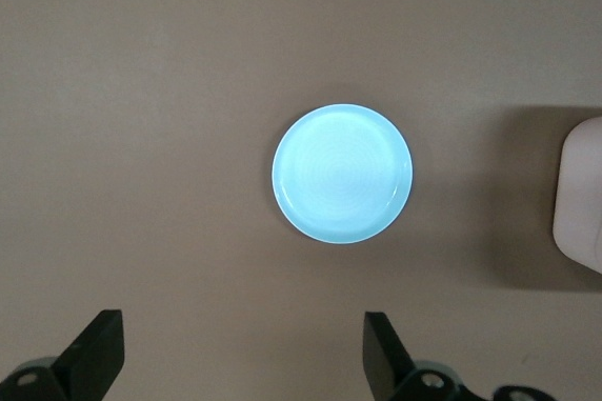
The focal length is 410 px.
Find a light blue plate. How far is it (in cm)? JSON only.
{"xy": [343, 164], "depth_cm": 55.2}
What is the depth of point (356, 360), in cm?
58.7
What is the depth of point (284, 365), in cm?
58.7
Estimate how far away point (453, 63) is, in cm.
54.3
